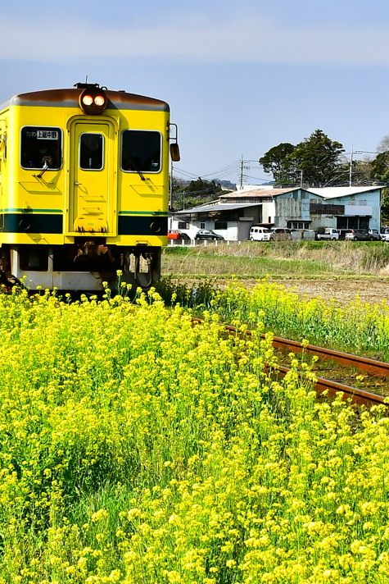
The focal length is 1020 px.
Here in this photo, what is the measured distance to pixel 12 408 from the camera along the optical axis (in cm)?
721

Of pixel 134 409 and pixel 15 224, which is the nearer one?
pixel 134 409

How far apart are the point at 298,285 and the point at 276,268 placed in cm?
910

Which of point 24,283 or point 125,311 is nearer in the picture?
point 125,311

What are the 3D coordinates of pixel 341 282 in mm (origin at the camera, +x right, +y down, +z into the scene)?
(4345, -267, 30427)

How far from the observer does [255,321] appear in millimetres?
14219

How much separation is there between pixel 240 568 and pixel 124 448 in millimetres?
2597

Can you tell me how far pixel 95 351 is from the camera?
914 cm

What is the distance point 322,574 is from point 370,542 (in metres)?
0.71

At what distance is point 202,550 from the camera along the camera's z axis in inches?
166

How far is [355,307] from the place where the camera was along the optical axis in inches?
566

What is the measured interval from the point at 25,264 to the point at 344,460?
9.57 metres

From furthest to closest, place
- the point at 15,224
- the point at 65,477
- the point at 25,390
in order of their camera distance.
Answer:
the point at 15,224, the point at 25,390, the point at 65,477

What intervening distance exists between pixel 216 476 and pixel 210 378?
260 centimetres

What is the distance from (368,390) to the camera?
9522mm

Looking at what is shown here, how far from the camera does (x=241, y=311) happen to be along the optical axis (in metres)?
14.9

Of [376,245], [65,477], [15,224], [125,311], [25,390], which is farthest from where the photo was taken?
[376,245]

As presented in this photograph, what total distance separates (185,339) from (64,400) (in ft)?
4.93

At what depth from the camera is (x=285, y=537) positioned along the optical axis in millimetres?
4578

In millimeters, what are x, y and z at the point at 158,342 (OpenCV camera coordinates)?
(-342, 479, 9615)

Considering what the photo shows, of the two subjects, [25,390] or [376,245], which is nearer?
[25,390]

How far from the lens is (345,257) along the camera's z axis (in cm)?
3956

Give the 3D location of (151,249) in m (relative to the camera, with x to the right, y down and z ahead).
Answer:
(-0.65, -0.63, 15.26)
